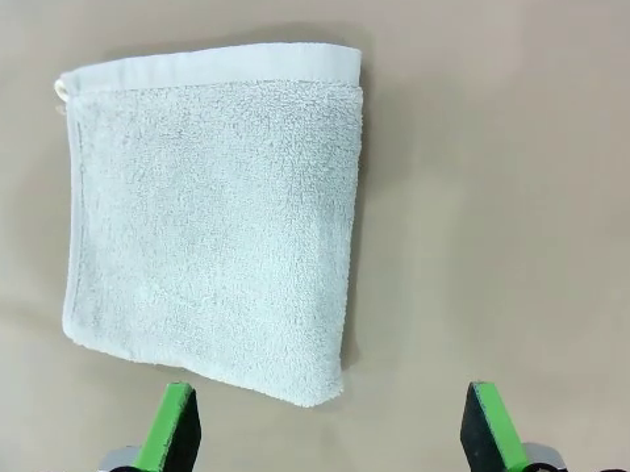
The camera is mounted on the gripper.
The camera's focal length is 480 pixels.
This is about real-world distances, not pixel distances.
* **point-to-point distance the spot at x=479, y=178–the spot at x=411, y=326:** 0.085 meters
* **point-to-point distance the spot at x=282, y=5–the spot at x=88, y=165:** 0.150 meters
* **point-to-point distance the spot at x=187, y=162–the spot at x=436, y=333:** 0.160 meters
